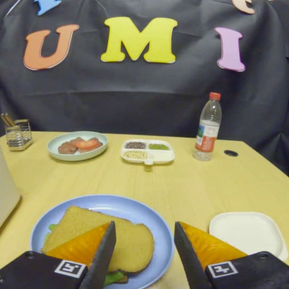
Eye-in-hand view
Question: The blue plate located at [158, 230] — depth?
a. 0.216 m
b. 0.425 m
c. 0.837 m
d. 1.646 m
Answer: a.

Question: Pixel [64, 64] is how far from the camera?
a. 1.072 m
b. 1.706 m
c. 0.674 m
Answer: c.

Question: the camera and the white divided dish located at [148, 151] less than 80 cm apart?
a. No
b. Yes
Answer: b.

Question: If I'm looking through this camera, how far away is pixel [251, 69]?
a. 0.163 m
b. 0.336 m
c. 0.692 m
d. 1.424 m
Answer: c.

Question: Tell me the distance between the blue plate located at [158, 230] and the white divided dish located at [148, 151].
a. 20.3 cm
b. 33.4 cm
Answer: b.

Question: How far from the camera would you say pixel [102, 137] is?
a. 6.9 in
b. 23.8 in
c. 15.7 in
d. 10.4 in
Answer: b.

